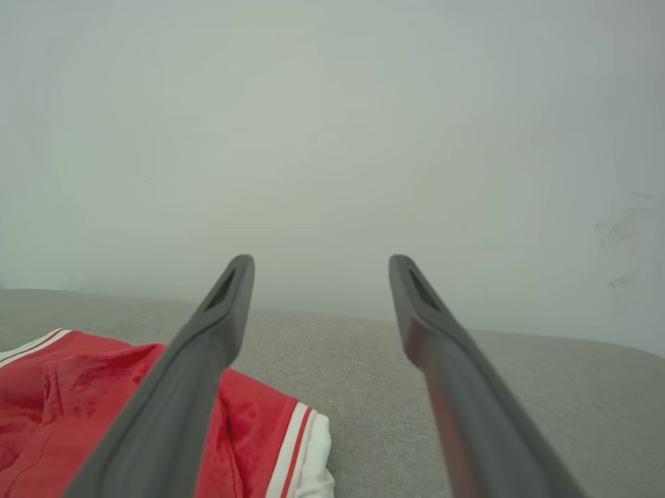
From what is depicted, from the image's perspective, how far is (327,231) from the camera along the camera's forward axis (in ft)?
2.041

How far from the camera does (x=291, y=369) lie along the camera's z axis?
356mm

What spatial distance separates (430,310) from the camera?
0.274ft

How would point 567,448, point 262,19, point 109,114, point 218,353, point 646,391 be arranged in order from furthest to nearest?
point 109,114 → point 262,19 → point 646,391 → point 567,448 → point 218,353

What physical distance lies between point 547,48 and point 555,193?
21.5 cm

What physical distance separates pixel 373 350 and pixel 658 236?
512 mm

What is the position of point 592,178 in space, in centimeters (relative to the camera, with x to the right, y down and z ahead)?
(40.3, -11.0, 52.8)

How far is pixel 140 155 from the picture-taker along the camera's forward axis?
0.635 metres

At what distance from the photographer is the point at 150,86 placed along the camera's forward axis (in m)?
0.591

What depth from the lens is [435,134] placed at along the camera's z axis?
0.544 metres

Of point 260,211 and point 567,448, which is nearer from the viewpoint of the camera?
point 567,448

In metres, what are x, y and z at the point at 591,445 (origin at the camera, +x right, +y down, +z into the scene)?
(0.215, 0.164, 0.279)

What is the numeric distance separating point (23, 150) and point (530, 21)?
98.1 centimetres

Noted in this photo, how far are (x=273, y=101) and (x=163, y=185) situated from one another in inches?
10.95

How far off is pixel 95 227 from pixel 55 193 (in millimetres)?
117

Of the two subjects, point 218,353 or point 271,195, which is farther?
point 271,195

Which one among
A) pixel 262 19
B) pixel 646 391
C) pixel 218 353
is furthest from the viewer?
pixel 262 19

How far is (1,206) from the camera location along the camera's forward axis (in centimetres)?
73.4

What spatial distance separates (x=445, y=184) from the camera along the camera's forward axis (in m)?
0.566

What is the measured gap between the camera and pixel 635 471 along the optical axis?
256mm

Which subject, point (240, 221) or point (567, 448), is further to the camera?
point (240, 221)

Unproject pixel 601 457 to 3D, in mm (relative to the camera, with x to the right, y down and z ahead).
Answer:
(215, 167, 268)

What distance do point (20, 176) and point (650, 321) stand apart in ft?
4.219
